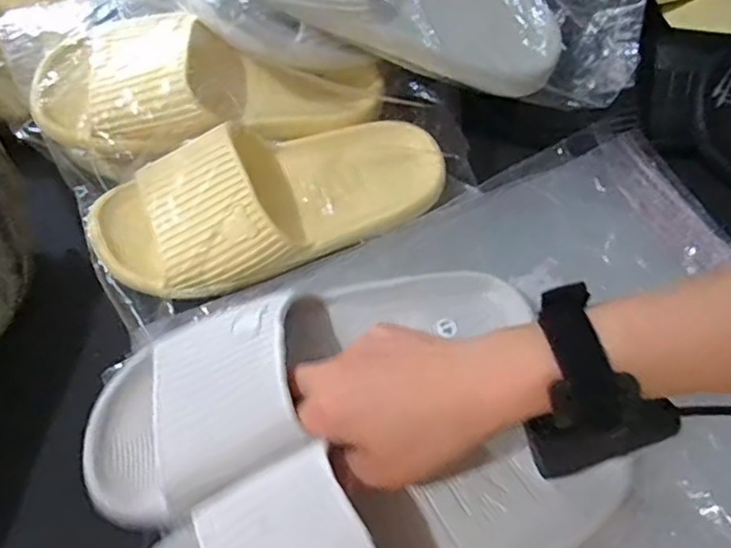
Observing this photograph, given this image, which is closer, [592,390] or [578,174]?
[592,390]

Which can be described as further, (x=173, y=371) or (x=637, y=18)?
(x=637, y=18)

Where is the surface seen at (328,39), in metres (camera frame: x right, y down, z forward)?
(-0.025, -0.159, 0.426)

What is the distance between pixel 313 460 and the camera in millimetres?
295

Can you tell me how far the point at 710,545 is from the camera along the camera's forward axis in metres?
0.328

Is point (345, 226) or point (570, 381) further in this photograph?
point (345, 226)

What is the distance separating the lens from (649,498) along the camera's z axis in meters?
0.343

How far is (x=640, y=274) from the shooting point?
42.3cm

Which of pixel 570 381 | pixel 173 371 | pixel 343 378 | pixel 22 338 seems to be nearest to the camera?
pixel 570 381

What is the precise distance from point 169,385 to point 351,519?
13.5cm

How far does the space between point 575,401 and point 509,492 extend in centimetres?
8.9

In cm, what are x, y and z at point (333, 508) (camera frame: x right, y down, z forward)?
(-1.4, 10.4, 27.8)

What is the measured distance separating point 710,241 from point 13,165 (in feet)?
1.660

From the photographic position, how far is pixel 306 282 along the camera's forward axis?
42.2 centimetres

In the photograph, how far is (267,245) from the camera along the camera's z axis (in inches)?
16.31

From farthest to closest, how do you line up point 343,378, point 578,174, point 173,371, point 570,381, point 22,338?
point 578,174, point 22,338, point 173,371, point 343,378, point 570,381

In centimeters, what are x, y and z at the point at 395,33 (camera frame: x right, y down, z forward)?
(1.9, -15.6, 41.0)

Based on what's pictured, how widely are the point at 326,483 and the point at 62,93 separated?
1.108ft

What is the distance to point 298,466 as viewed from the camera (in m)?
0.296

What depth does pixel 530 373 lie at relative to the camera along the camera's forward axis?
0.905 feet

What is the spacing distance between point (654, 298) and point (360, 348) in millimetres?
139

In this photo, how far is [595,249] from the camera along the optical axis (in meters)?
0.434

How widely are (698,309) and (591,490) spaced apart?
0.371 ft
